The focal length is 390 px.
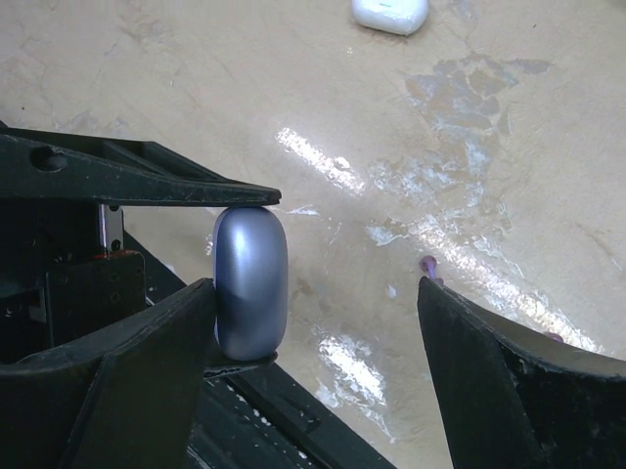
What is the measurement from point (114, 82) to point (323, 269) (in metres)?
0.30

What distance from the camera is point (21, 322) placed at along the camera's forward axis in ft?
0.52

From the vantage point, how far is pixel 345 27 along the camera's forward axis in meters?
0.35

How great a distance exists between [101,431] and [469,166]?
12.25 inches

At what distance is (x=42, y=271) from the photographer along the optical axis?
0.15 m

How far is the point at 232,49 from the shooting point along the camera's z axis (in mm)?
376

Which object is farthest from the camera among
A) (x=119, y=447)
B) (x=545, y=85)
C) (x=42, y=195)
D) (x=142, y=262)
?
(x=545, y=85)

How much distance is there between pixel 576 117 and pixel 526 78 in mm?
51

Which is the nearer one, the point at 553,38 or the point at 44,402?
the point at 44,402

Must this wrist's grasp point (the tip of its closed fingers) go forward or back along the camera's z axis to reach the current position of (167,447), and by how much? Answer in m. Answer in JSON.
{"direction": "back", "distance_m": 0.051}

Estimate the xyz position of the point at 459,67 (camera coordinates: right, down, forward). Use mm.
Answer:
(119, -149, 329)

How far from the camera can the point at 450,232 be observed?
1.027ft

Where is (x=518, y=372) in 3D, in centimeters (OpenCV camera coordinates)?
(3.8, 2.5, 7.3)

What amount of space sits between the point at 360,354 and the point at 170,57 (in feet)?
1.13

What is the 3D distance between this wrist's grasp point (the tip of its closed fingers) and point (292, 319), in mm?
188

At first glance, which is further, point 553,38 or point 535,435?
point 553,38

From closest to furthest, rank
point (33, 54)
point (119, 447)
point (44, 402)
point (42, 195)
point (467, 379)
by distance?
point (44, 402) → point (119, 447) → point (467, 379) → point (42, 195) → point (33, 54)

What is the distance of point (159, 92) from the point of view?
386mm

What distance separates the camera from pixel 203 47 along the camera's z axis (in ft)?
1.25

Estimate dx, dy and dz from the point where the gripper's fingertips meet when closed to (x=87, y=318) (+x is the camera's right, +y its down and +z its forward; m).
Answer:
(-0.104, 0.017, 0.023)

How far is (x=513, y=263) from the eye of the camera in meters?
0.30

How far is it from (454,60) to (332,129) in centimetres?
12.1

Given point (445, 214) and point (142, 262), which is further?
point (445, 214)

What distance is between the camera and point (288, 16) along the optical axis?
36.8 cm

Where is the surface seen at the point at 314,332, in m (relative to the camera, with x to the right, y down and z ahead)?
(-0.005, 0.078, 0.324)

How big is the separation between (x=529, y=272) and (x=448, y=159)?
110mm

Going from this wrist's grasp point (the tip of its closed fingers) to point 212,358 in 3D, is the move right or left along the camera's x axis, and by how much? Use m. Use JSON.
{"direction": "left", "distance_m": 0.044}
